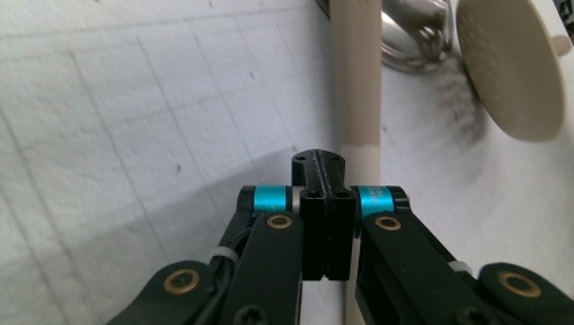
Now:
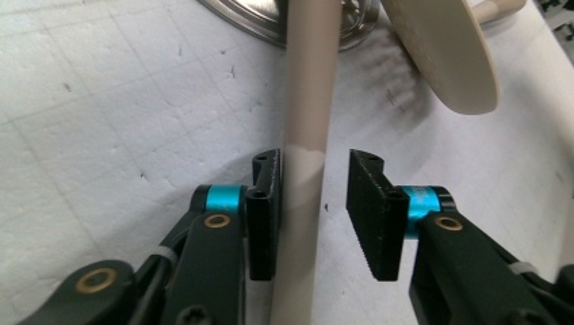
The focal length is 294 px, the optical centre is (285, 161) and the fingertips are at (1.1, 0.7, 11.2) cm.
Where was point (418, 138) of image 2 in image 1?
[475, 156]
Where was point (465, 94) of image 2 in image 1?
[532, 122]
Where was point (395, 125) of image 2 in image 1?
[459, 142]
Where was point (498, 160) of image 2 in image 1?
[535, 186]
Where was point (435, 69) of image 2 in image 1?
[506, 100]
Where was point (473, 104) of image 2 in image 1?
[534, 133]
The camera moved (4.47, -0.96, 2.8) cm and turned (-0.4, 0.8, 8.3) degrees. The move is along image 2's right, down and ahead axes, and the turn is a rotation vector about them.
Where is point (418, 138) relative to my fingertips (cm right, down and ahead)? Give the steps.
In image 1: (475, 156)
Lens distortion: small
Without the rotation = (475, 156) rotated by (0.4, -0.8, -8.3) degrees = (467, 127)
Parallax in x = 467 - 418 = 49 px
Pixels from centre = 467 - 285 = 182 px
Depth = (focal length * move right - pixels from centre * move ahead) / parallax = (294 * 4.47 - 182 * 2.8) / 49 = (1314.18 - 509.6) / 49 = 804.58 / 49 = 16.4 cm
Right of the camera = (x - centre x) * depth / focal length = (418 - 285) * 16.4 / 294 = 7.4 cm
Down from the camera = (y - centre y) * depth / focal length = (138 - 161) * 16.4 / 294 = -1.3 cm
Offset = (right, down, depth) - fingertips = (7.4, -1.3, 16.4) - (1.1, 0.7, 11.2) = (6.3, -2.0, 5.2) cm
Would closing now pinch that exact spot? no
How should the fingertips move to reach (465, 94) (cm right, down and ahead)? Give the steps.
In image 1: (532, 122)
Lens distortion: small
Without the rotation = (532, 122) rotated by (0.4, -0.8, -8.3) degrees = (517, 86)
Parallax in x = 517 - 465 = 52 px
Pixels from centre = 517 - 285 = 232 px
Depth = (focal length * move right - pixels from centre * move ahead) / parallax = (294 * 4.47 - 232 * 2.8) / 52 = (1314.18 - 649.6) / 52 = 664.58 / 52 = 12.8 cm
Right of the camera = (x - centre x) * depth / focal length = (465 - 285) * 12.8 / 294 = 7.8 cm
Down from the camera = (y - centre y) * depth / focal length = (94 - 161) * 12.8 / 294 = -2.9 cm
Offset = (right, down, depth) - fingertips = (7.8, -2.9, 12.8) - (1.1, 0.7, 11.2) = (6.7, -3.6, 1.6) cm
Would closing now pinch that exact spot? no
